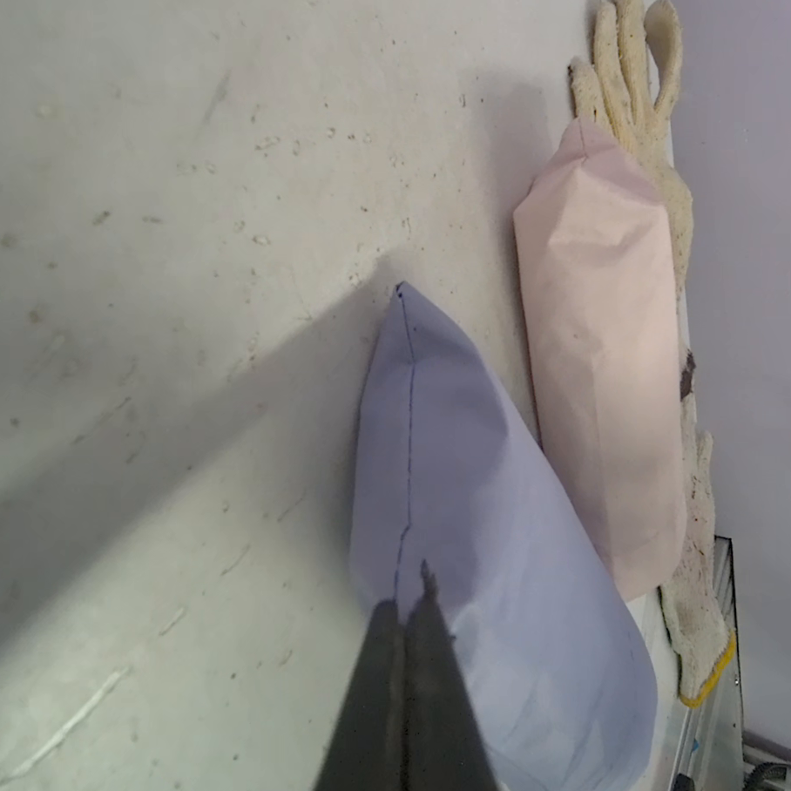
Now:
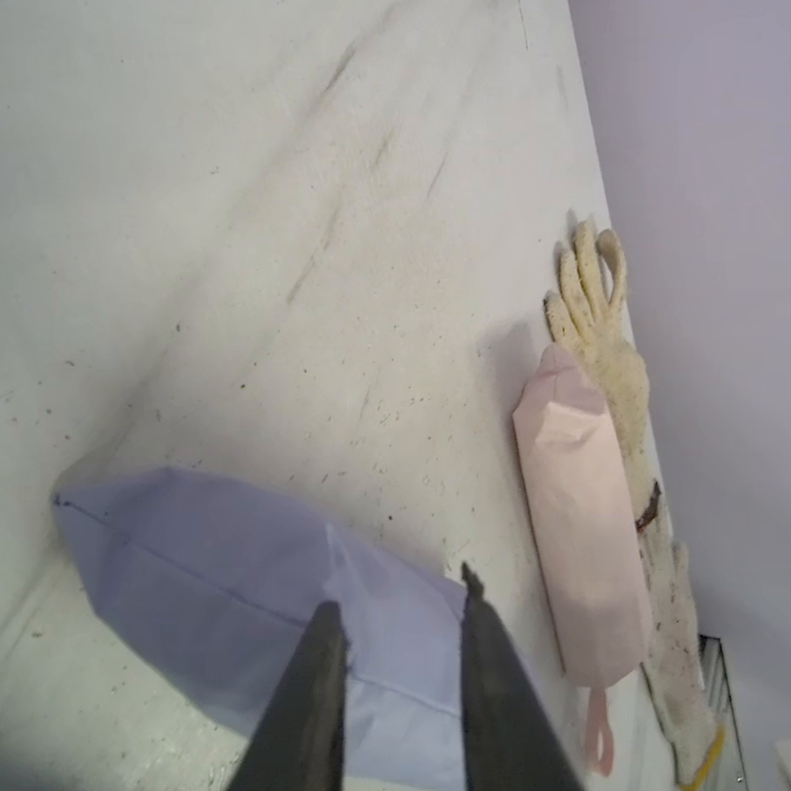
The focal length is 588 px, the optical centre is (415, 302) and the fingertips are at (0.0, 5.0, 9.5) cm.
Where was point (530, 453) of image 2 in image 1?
[537, 266]
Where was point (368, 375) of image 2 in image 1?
[226, 43]
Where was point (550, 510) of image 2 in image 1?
[562, 359]
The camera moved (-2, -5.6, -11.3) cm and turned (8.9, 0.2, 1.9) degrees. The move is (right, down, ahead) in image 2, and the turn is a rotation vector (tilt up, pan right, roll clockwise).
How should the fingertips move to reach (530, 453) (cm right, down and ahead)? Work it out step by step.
Same point in image 1: (537, 266)
Lens distortion: small, but non-square pixels can throw off triangulation
Depth: about 30.6 cm
Right of the camera: about 6.0 cm
Down from the camera: about 7.4 cm
Offset = (right, down, depth) - fingertips = (6.0, 7.4, 30.6) - (0.0, 5.0, 9.5) = (6.0, 2.4, 21.1) cm
Would the fingertips close on that exact spot? no
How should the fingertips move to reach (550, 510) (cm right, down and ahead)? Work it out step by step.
Same point in image 1: (562, 359)
Lens distortion: small, but non-square pixels can throw off triangulation
Depth: about 31.2 cm
Right of the camera: about 7.2 cm
Down from the camera: about 10.4 cm
Offset = (right, down, depth) - fingertips = (7.2, 10.4, 31.2) - (0.0, 5.0, 9.5) = (7.2, 5.4, 21.7) cm
Would the fingertips close on that exact spot? no
